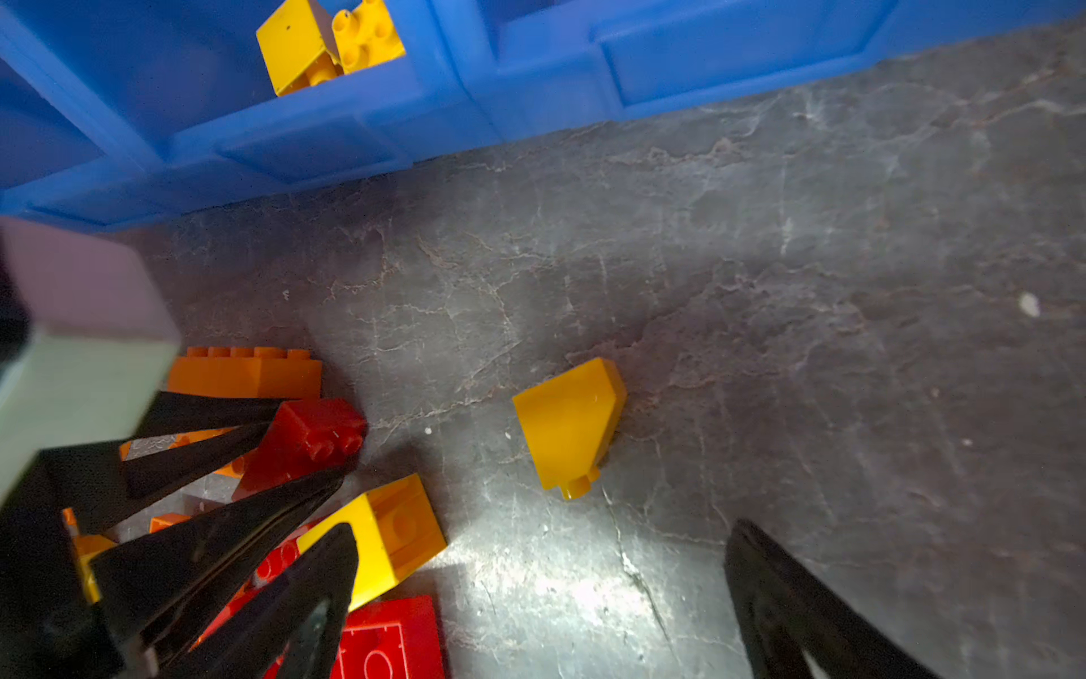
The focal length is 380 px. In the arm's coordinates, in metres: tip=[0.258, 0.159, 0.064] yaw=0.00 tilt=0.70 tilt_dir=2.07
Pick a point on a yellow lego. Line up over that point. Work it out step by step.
Yellow lego: pixel (567, 411)
Spot straight below the gripper: (586, 491)
Gap right in the image: about 0.003 m
Gap up in the image: about 0.030 m
Image right, in the arm's axes = (cos(yaw), sin(yaw)) = (cos(0.00), sin(0.00)) = (1.000, 0.000)
Image up, in the arm's axes = (-sin(yaw), cos(yaw)) = (0.000, 1.000)
Move = gap right * image right + gap up * image up = 0.003 * (1.000, 0.000) + 0.030 * (0.000, 1.000) = (0.003, 0.030) m
New position = tip + move = (0.258, 0.159) + (0.003, 0.030) = (0.261, 0.189) m
Length of the move = sqrt(0.003^2 + 0.030^2) = 0.030 m
Lined up before the move (within 0.02 m)? 0.030 >= 0.02, so no
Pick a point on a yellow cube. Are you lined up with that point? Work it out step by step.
Yellow cube: pixel (296, 38)
Spot straight below the gripper: (586, 491)
Gap right in the image: about -0.119 m
Gap up in the image: about 0.183 m
Image right, in the arm's axes = (cos(yaw), sin(yaw)) = (cos(0.00), sin(0.00)) = (1.000, 0.000)
Image up, in the arm's axes = (-sin(yaw), cos(yaw)) = (0.000, 1.000)
Move = gap right * image right + gap up * image up = -0.119 * (1.000, 0.000) + 0.183 * (0.000, 1.000) = (-0.119, 0.183) m
New position = tip + move = (0.258, 0.159) + (-0.119, 0.183) = (0.139, 0.342) m
Length of the move = sqrt((-0.119)^2 + 0.183^2) = 0.218 m
Lined up (within 0.02 m)? 0.218 >= 0.02, so no
